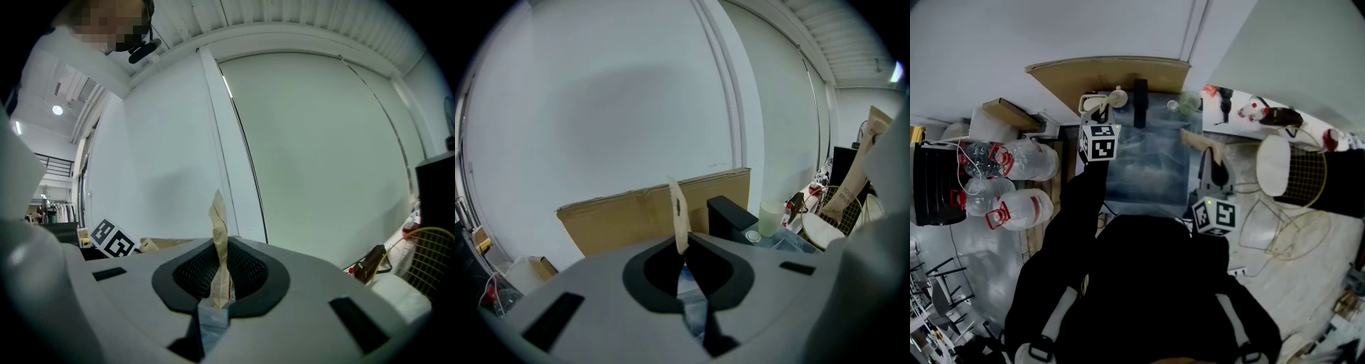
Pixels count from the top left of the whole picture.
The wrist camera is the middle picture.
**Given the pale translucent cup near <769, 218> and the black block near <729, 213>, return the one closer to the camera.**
black block

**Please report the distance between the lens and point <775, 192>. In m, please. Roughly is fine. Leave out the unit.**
0.64

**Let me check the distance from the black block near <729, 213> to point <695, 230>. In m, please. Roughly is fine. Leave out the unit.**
0.17

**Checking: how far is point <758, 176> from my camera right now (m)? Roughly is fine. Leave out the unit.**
0.33

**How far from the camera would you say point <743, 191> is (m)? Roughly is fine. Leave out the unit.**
0.31

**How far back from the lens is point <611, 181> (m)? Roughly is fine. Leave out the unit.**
0.25

